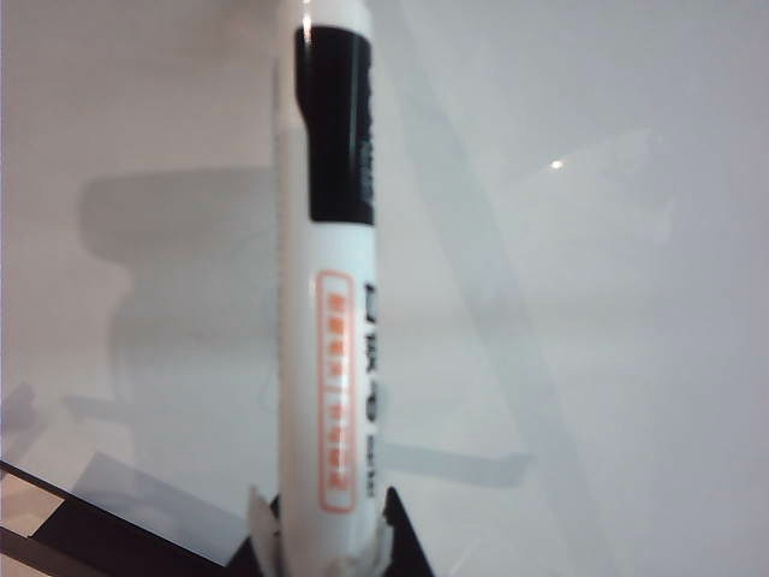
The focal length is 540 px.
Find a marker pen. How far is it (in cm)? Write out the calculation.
Location: (331, 361)
Endpoints: (280, 290), (375, 286)
Size in the image = √((375 − 280)² + (290 − 286)²) = 95 px
Actual size ≈ 1.4 cm
Depth = focal length × actual size ÷ size in the image = 540 × 1.4 ÷ 95 = 8.0 cm
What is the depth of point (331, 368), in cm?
7.8
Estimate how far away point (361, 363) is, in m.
0.08
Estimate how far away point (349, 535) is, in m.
0.08
